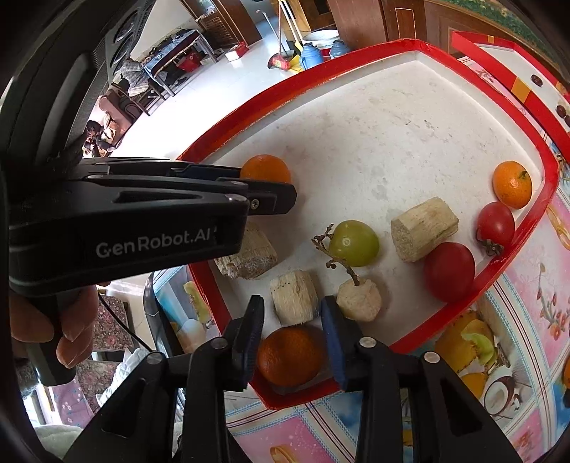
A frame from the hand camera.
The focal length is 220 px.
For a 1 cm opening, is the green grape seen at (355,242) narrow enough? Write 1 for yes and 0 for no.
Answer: 0
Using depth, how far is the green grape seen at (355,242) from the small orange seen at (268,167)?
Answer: 6.8 cm
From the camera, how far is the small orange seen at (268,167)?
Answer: 12.8 cm
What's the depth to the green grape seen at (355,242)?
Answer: 10.9 cm
